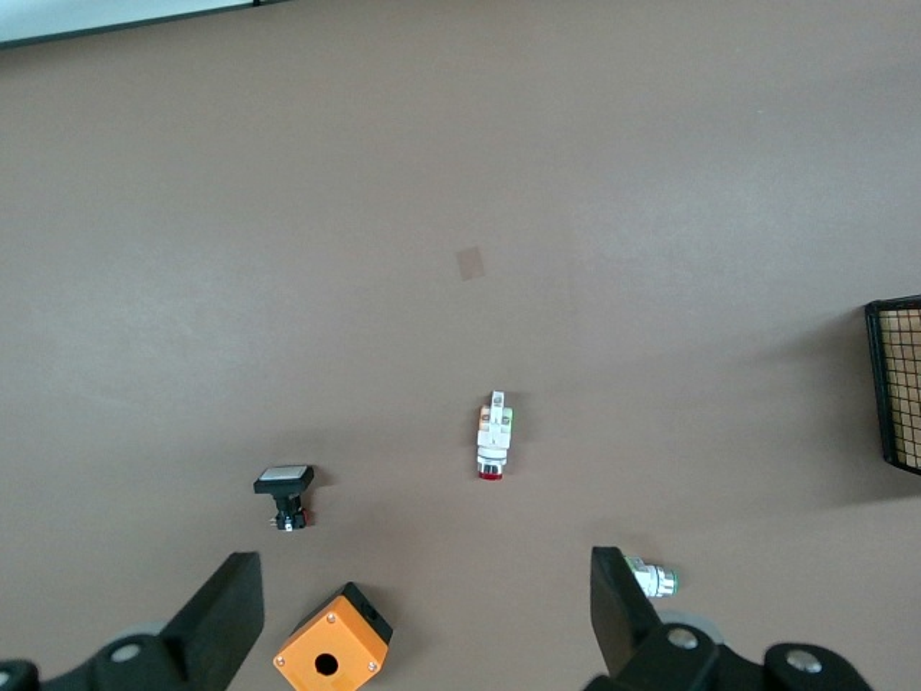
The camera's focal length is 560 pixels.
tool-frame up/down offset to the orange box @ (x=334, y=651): Down 24.1 centimeters
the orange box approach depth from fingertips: 32.2 centimeters
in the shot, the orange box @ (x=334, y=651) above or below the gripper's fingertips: Below
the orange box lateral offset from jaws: Left 11.0 centimeters
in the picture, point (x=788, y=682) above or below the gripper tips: Below
